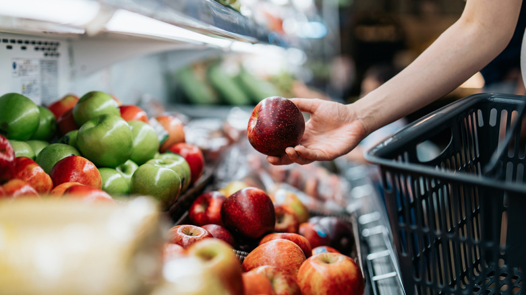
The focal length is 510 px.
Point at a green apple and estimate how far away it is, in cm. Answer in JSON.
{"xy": [105, 140], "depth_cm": 75.7}
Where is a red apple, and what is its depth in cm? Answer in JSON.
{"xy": [276, 256], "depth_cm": 67.8}
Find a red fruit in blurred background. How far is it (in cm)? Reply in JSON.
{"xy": [76, 172], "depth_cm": 68.1}
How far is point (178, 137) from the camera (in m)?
1.063
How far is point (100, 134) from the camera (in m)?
0.756
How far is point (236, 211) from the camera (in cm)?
80.4
